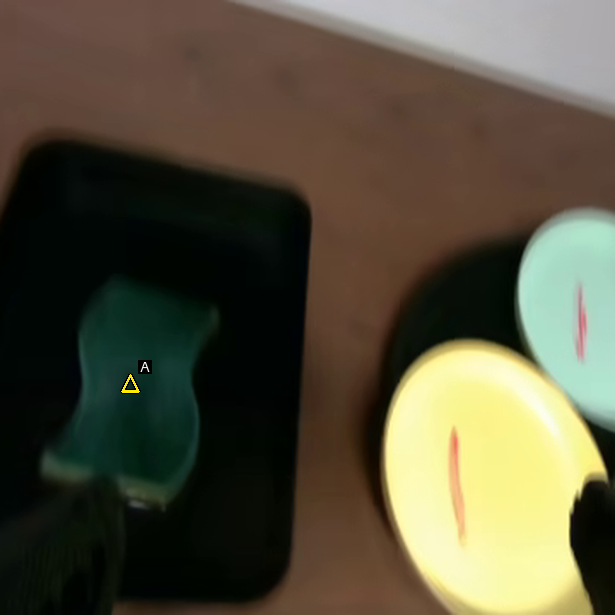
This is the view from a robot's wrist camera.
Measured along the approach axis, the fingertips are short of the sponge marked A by 0.192 m.
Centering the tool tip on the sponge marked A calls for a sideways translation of 0.123 m to the left.
